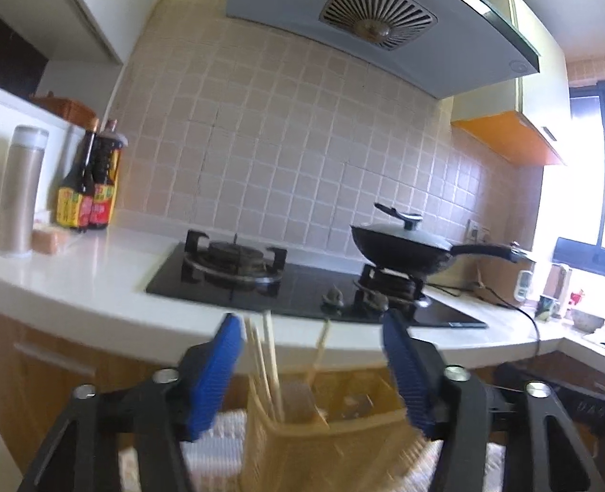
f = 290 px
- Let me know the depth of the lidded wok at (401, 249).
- 25.6 inches from the camera.
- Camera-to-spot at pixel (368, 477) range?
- I'd say 7.7 inches.
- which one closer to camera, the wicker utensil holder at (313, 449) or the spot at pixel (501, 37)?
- The wicker utensil holder at (313, 449) is the nearer one.
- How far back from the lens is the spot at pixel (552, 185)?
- I'd estimate 42.7 inches.
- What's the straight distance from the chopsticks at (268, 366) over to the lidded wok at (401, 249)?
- They're about 21.3 inches apart.
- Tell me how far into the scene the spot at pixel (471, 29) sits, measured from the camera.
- 21.6 inches.
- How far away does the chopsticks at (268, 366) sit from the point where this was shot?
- I'd say 6.9 inches.
